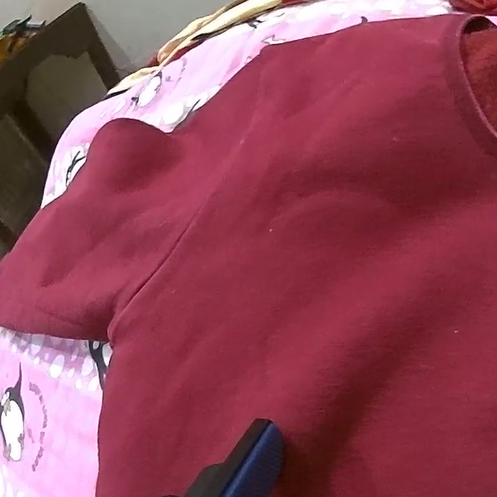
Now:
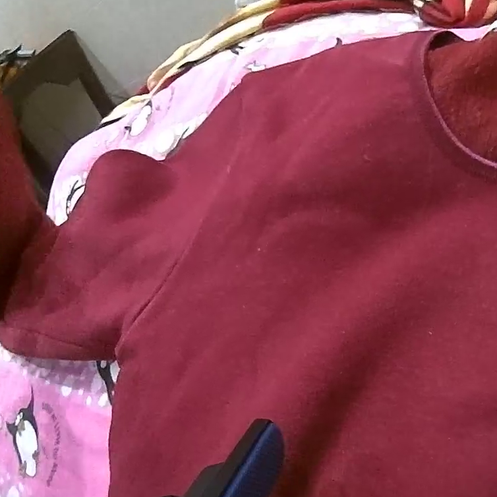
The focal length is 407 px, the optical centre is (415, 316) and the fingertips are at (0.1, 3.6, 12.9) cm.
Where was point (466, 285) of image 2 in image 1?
out of view
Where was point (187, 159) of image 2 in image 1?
[197, 131]
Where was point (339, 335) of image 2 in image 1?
[359, 326]
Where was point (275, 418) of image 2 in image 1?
[282, 414]
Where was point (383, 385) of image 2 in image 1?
[403, 385]
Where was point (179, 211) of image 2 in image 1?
[187, 184]
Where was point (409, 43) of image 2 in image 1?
[443, 25]
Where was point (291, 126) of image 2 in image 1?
[314, 102]
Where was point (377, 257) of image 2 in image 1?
[402, 246]
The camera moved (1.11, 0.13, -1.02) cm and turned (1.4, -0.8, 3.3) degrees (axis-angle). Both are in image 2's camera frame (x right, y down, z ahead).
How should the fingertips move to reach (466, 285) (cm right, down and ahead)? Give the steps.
In image 1: out of view, so can't triangulate
Depth ≈ 15.0 cm
Right of the camera = (x - centre x) × depth / focal length = (466 - 415) × 15.0 / 407 = 1.9 cm
Down from the camera = (y - centre y) × depth / focal length = (285 - 316) × 15.0 / 407 = -1.1 cm
From the fingertips = (right, down, depth) - fingertips = (1.9, -1.1, 15.0) - (0.1, 3.6, 12.9) = (1.8, -4.7, 2.1) cm
If I closed now, would that point be between the fingertips? no
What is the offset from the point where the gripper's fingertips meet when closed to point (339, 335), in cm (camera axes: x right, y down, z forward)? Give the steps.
In image 1: (359, 326)
Lens distortion: small
Corrected for the turn = (359, 326) rotated by (-1.4, 0.8, -3.3) degrees = (366, 339)
Shift in x = 366 - 339 = 27 px
Pixels from centre = 366 - 415 = -49 px
Depth = (focal length × move right - pixels from centre × move ahead) / shift = (407 × 1.11 - (-49) × (-1.02)) / 27 = (451.77 - 49.98) / 27 = 401.79 / 27 = 14.9 cm
Right of the camera = (x - centre x) × depth / focal length = (339 - 415) × 14.9 / 407 = -2.8 cm
Down from the camera = (y - centre y) × depth / focal length = (335 - 316) × 14.9 / 407 = 0.7 cm
From the fingertips = (right, down, depth) - fingertips = (-2.8, 0.7, 14.9) - (0.1, 3.6, 12.9) = (-2.9, -2.9, 2.0) cm
If I closed now, would that point be between the fingertips? no
